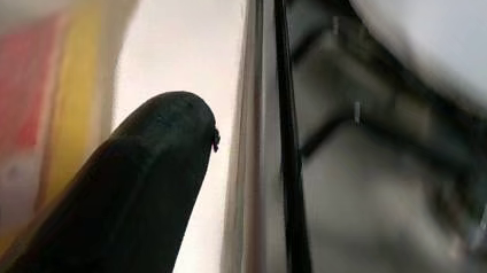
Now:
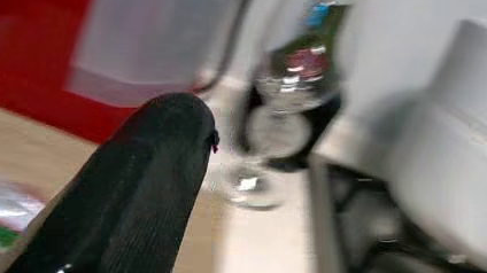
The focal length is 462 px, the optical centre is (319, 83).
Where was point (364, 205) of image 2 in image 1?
[309, 4]
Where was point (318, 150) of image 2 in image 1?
out of view
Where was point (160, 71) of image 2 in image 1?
out of view
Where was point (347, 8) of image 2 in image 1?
out of view
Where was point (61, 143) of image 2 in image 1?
out of view
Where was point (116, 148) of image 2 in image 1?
on the gripper
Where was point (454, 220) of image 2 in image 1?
[410, 22]
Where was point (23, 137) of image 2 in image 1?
out of view
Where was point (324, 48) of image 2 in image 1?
out of view
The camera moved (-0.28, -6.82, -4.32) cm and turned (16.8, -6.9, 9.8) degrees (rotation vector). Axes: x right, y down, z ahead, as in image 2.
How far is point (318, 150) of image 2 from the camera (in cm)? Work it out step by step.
Same point in image 1: out of view, so can't triangulate
Estimated depth ≈ 53.5 cm
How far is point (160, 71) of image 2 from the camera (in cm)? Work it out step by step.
Same point in image 1: out of view, so can't triangulate
Estimated depth ≈ 34.5 cm
